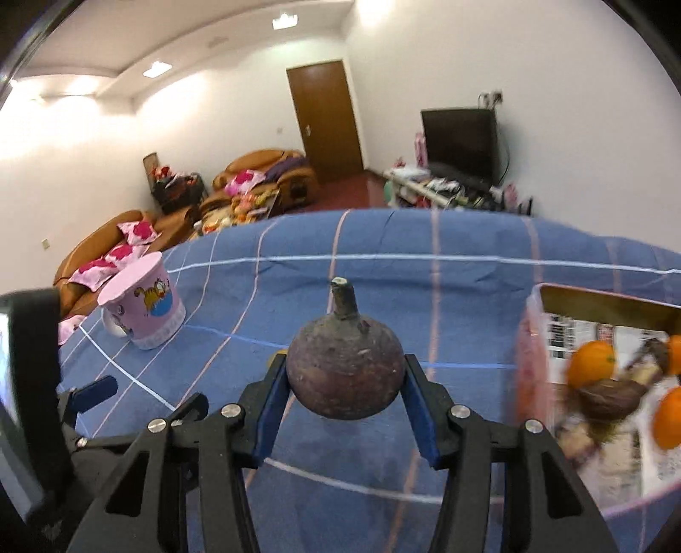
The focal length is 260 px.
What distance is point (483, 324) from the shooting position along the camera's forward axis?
0.181 metres

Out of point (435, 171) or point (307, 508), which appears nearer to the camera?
point (307, 508)

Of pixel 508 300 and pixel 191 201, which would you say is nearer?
pixel 508 300

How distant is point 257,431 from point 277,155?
3.967 meters

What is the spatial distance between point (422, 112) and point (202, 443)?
6.897ft

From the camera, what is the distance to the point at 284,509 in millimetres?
106

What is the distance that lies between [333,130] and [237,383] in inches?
171.13

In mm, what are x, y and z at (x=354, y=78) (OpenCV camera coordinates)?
(167, -3340, 3060)

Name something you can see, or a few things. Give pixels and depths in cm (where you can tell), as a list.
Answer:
- dark purple mangosteen [346,370]: 9.0 cm
- blue checked cloth [383,272]: 21.8 cm
- darker brown fruit [613,398]
- pink-rimmed container [528,340]: 13.5 cm

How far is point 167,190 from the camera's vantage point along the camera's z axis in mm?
3028

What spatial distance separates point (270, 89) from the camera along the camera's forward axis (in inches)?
118.76

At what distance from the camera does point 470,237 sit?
198mm

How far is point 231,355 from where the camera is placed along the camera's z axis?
0.698ft

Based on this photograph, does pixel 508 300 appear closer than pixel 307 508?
No

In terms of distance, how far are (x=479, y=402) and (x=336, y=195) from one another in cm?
359.0

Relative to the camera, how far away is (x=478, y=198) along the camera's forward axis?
1.212 m

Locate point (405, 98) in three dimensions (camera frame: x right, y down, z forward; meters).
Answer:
(0.606, -1.900, 1.993)

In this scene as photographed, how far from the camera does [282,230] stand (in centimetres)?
27.1
